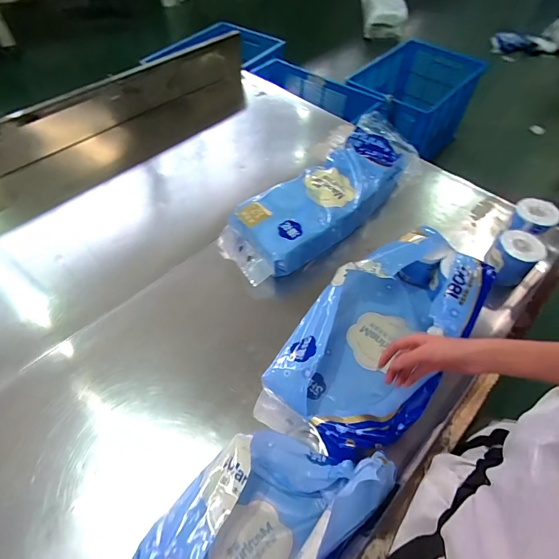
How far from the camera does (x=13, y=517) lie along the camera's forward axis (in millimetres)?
652

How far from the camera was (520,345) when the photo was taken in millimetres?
490

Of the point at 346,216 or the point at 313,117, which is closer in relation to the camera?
the point at 346,216

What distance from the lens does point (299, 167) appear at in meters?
1.249

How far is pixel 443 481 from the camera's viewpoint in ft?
1.535

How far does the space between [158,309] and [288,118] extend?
93.7 cm

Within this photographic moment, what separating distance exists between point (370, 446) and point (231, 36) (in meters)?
1.581

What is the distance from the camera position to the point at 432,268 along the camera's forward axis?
2.905 ft

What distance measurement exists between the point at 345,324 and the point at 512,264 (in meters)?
0.433

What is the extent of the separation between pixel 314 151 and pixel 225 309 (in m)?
0.667

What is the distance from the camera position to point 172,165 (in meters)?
1.206

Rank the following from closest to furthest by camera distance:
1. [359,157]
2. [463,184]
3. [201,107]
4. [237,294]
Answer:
[237,294], [359,157], [463,184], [201,107]

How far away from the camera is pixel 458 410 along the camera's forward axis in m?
0.603

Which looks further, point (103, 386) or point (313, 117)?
point (313, 117)

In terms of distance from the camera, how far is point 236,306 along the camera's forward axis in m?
0.913

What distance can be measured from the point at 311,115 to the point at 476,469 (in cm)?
124.7

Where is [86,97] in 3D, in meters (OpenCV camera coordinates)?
(-0.630, -0.597, 1.159)

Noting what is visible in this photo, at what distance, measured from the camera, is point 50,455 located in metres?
0.717

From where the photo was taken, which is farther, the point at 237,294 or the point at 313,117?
the point at 313,117

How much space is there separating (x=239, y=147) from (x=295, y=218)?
489 millimetres

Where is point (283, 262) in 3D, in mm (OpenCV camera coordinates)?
(9, -42, 884)

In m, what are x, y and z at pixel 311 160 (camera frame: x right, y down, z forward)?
(0.112, -0.413, 1.233)

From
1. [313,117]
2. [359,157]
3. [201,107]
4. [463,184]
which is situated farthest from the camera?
[201,107]
